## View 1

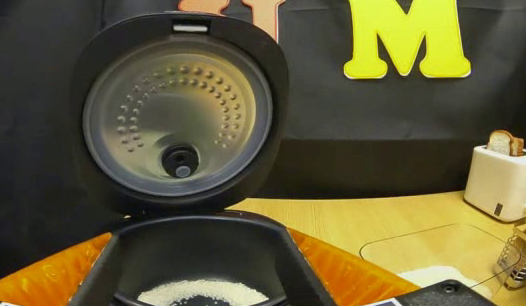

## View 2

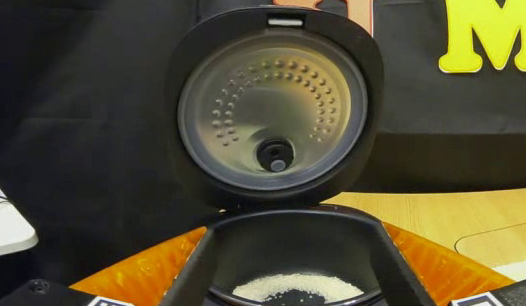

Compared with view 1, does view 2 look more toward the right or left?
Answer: left
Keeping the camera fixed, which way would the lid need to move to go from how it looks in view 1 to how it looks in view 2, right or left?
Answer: right
